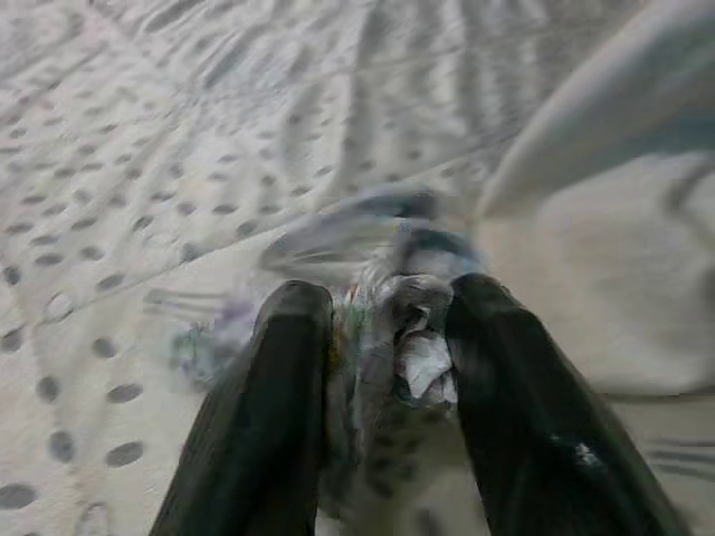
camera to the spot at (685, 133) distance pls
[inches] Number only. 5.0
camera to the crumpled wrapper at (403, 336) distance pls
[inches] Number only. 3.6
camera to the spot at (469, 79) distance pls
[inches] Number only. 11.0
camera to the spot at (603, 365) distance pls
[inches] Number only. 4.8
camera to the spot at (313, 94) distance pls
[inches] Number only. 9.9
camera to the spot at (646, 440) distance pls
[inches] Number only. 4.6
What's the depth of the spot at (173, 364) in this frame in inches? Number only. 5.1
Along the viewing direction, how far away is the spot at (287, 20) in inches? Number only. 13.0
